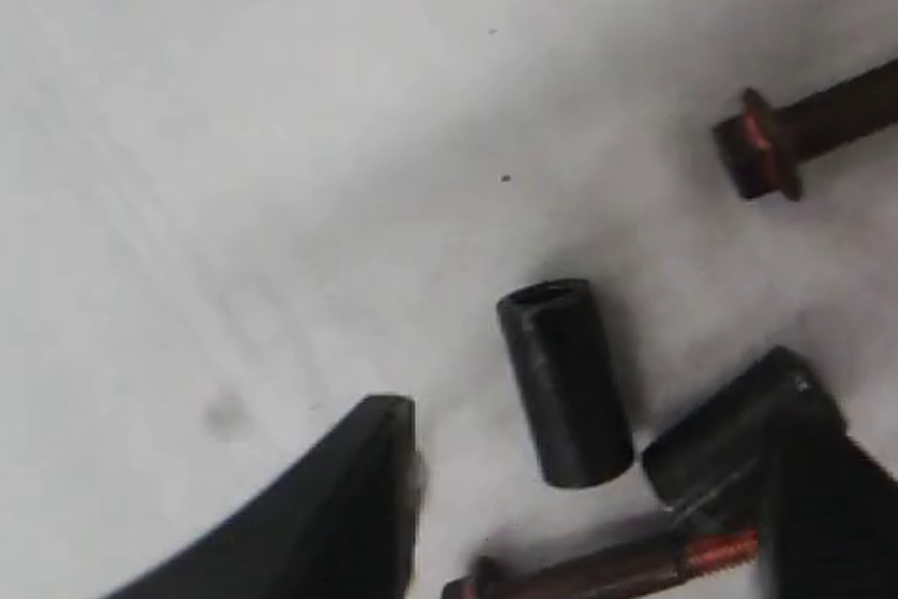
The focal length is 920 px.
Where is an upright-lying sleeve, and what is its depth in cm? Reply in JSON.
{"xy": [564, 382], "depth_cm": 16.1}
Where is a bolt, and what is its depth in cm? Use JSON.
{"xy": [588, 583], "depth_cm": 17.6}
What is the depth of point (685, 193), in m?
0.170
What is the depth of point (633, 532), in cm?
18.4
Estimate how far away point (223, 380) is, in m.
0.186
